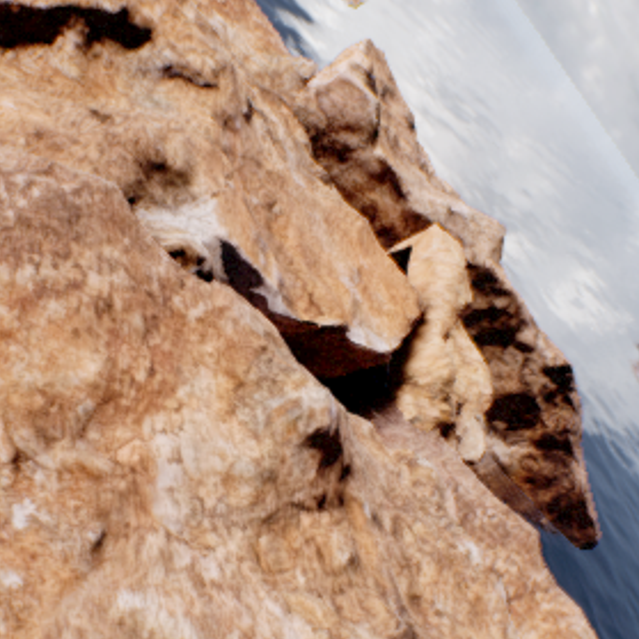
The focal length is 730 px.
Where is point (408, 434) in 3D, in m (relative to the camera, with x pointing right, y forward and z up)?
(5.68, 48.27, -7.70)

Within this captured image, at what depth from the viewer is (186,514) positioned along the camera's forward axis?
22380mm

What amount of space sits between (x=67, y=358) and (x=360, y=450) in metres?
18.2

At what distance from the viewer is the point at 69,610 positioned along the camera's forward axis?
56.5ft

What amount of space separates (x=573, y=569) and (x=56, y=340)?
64.5 m

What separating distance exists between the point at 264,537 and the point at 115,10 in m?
26.3

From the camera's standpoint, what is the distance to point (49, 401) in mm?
19875

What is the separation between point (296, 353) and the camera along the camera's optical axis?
140 ft

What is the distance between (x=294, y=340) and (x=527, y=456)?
39185 mm

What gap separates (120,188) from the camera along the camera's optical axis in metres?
28.4

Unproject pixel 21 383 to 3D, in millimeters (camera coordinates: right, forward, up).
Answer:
(-8206, 19318, -1789)

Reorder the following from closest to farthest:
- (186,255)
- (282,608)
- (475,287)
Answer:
(282,608), (186,255), (475,287)

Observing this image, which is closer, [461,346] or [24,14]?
[24,14]

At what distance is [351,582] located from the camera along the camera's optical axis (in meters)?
26.8

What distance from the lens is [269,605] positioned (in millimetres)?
22443

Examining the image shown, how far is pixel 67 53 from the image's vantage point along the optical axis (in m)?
33.4

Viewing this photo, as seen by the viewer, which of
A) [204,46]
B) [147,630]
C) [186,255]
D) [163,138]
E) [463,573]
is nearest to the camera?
[147,630]

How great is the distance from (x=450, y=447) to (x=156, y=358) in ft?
98.4

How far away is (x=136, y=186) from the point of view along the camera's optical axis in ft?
95.2

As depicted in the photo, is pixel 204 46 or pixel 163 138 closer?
pixel 163 138

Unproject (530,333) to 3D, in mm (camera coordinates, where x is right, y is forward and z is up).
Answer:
(18759, 69156, -1670)

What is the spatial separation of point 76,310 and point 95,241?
112 inches
